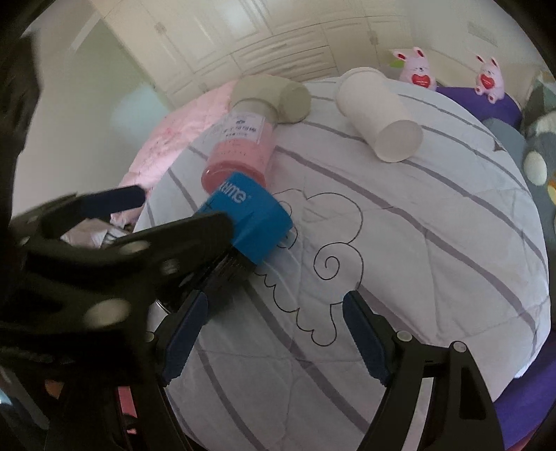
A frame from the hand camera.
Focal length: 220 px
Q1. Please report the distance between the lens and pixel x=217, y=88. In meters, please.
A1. 1.263m.

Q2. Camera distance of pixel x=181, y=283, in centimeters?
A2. 12.8cm.

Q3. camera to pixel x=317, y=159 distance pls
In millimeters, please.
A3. 218mm.

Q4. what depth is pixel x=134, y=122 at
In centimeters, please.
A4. 219.3cm.

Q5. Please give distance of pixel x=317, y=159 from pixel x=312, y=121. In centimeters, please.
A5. 8.5cm.

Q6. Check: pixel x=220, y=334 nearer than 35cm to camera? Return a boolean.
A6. True

